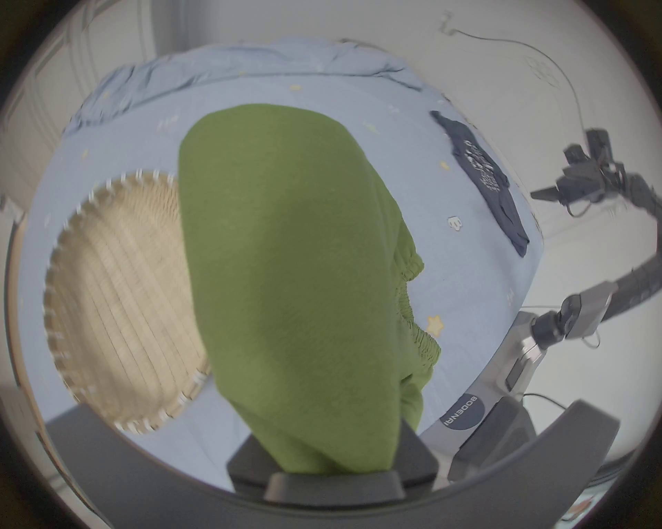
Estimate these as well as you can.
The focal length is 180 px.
sensor-to-pixel x=420, y=172 distance (centimeters): 35.6
sensor-to-pixel x=460, y=168 distance (centimeters): 43.5
sensor-to-pixel x=414, y=190 distance (centimeters): 33.1
sensor-to-pixel x=368, y=109 distance (centimeters): 38.8
sensor-to-pixel x=458, y=162 distance (centimeters): 44.1
sensor-to-pixel x=394, y=122 distance (centimeters): 40.3
line length pixel x=458, y=162 to pixel x=424, y=146 (centimeters): 14.9
distance between pixel x=460, y=168 and pixel x=368, y=109 (centimeters): 33.2
